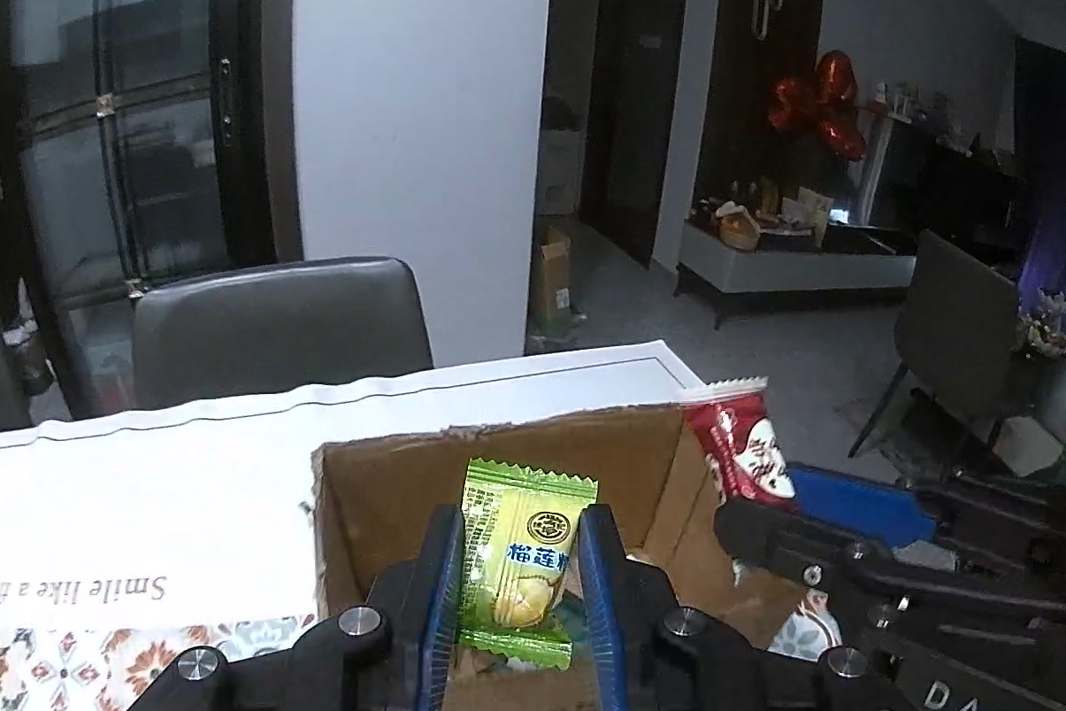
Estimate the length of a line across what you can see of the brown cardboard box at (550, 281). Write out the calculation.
Actual span: about 28.6 cm
Edges: (550, 227), (550, 325)
Span in pixels = 325 - 227 = 98 px
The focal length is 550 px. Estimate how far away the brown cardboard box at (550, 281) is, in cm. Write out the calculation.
Distance = focal length * actual span / span in pixels = 550 * 28.6 / 98 = 160.5 cm
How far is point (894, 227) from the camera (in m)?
2.754
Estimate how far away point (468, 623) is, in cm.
11.1
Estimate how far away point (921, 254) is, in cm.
114.1
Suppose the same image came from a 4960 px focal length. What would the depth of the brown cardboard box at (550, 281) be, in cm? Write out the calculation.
Distance = focal length * actual span / span in pixels = 4960 * 28.6 / 98 = 1447.5 cm
